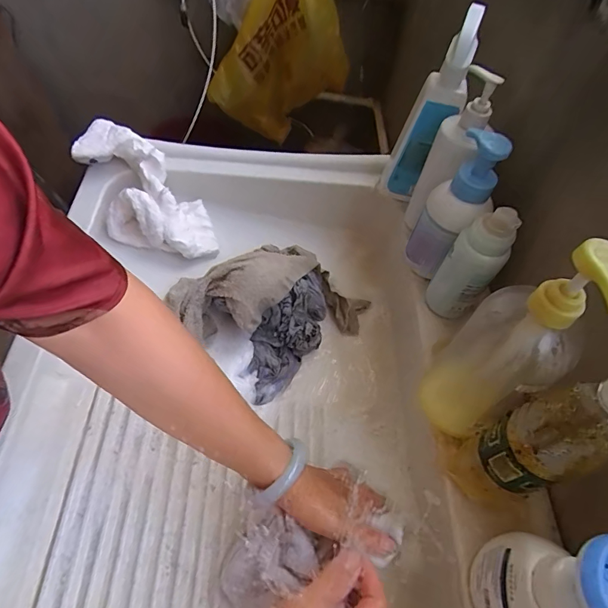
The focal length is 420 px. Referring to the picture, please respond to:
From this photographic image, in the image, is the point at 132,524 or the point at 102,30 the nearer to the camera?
the point at 132,524

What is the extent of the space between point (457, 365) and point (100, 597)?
41.5cm

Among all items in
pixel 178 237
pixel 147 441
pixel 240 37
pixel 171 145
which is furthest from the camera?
pixel 240 37

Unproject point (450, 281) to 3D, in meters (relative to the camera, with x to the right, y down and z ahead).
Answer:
(0.181, -0.028, 0.520)

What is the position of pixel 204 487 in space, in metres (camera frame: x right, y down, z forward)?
(-0.113, 0.207, 0.477)

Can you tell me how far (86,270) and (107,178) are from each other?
446mm

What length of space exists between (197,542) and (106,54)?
1390 millimetres

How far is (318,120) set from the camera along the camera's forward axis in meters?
1.427

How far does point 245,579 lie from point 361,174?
59.7 cm

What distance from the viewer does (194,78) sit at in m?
1.308

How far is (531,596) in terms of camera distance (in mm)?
319

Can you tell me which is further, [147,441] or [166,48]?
[166,48]

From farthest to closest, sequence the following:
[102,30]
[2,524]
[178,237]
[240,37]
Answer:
[102,30] > [240,37] > [178,237] > [2,524]

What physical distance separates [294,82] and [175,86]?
39.0 cm

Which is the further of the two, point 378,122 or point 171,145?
point 378,122

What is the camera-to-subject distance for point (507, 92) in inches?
19.25

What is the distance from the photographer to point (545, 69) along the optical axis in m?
0.445

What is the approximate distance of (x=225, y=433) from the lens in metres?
0.345

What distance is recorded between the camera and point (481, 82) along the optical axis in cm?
48.7

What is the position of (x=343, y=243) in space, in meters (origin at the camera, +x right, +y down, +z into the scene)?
(0.070, -0.107, 0.749)

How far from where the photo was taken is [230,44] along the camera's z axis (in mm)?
1141

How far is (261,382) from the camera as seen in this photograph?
56.8 cm

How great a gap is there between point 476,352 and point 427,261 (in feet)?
0.689
